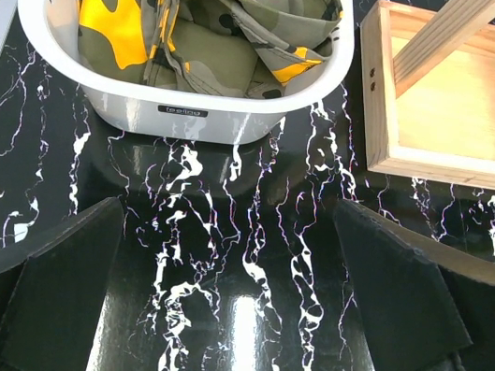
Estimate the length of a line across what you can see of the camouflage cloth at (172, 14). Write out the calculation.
Physical size ≈ 25.6 cm
Opposite edges: (79, 14), (342, 14)
Size in pixels = 342 - 79 = 263 px
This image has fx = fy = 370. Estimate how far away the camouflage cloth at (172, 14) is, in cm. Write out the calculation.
Depth = focal length × physical size / size in pixels = 370 × 25.6 / 263 = 36.0 cm
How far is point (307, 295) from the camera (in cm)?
39.7
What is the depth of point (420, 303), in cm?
8.3
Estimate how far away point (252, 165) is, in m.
0.438
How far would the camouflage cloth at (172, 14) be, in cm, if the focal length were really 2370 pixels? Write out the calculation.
Depth = focal length × physical size / size in pixels = 2370 × 25.6 / 263 = 230.7 cm
